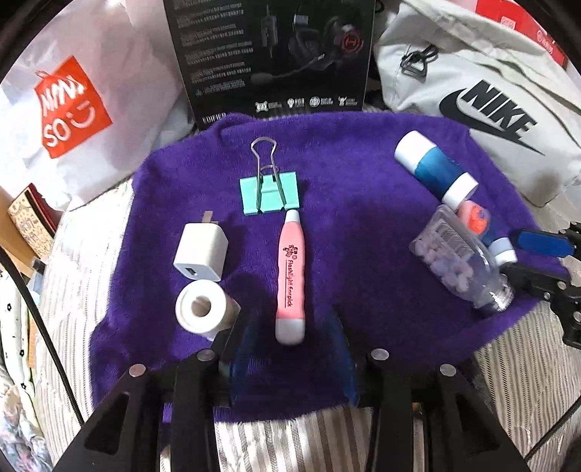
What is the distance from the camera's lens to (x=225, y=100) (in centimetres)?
22.7

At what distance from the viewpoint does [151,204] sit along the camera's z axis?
16.0cm

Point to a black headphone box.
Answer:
(273,49)

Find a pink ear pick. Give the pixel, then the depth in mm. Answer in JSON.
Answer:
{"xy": [292, 277], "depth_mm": 133}

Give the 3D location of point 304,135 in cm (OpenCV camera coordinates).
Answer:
(1.2, -9.0, 19.6)

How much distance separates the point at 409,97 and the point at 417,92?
0.045 ft

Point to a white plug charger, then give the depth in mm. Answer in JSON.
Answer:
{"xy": [201, 252], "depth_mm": 128}

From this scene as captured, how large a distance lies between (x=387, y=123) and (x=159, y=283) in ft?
0.784

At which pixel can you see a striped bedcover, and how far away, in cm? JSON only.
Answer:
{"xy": [296, 444], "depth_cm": 9.3}

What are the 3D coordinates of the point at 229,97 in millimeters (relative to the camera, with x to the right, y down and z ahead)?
(-69, -158, 225)

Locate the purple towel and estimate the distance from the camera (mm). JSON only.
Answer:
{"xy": [372, 170], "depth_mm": 193}

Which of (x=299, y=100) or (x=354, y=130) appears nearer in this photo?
(x=354, y=130)

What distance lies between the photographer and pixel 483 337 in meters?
0.085

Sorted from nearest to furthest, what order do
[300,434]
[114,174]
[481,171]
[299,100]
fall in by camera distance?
[300,434]
[481,171]
[114,174]
[299,100]

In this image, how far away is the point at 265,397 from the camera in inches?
4.11

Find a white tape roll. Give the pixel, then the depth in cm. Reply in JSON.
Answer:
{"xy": [203, 309], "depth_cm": 11.2}

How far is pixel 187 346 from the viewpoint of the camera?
0.402 feet

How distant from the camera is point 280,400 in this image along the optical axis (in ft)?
0.337

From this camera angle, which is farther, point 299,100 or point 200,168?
point 299,100

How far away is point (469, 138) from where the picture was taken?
7.19 inches

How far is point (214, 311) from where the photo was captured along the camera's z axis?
107 millimetres

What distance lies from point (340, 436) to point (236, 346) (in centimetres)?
8.9

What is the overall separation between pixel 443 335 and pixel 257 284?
126mm
